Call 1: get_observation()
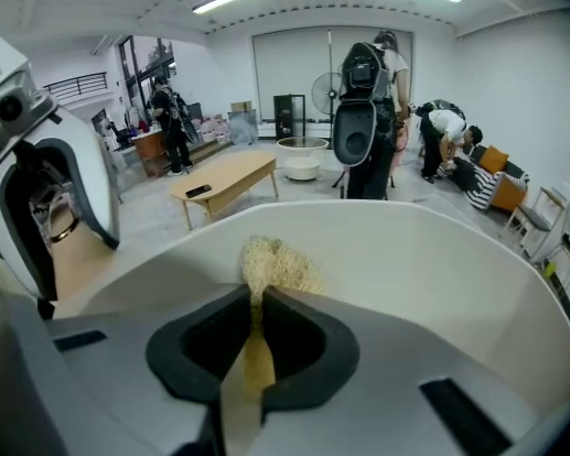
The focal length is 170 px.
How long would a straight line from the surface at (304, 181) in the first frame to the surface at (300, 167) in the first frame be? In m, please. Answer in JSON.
{"value_m": 0.23}
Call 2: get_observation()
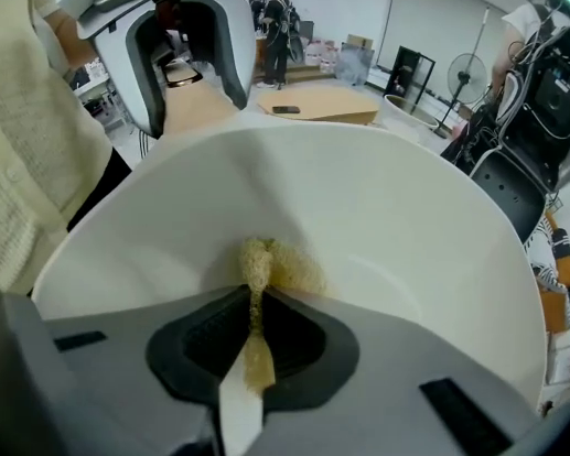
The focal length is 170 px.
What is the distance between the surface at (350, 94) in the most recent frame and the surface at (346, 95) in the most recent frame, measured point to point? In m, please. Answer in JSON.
{"value_m": 0.05}
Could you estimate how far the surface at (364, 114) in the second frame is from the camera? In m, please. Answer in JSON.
{"value_m": 1.04}
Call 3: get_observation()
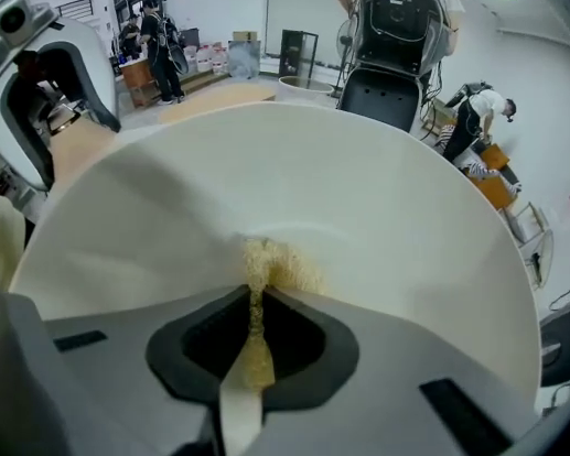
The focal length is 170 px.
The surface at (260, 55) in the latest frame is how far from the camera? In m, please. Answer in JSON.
{"value_m": 2.69}
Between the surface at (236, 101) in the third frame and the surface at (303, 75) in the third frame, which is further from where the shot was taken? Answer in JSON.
{"value": "surface at (303, 75) in the third frame"}
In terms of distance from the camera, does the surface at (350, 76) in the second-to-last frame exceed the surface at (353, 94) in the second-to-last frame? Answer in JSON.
{"value": true}
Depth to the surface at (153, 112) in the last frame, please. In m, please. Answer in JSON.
{"value_m": 1.71}
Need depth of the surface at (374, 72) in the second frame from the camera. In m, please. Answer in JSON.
{"value_m": 2.66}
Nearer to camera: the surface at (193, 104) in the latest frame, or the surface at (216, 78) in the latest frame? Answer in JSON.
{"value": "surface at (193, 104) in the latest frame"}
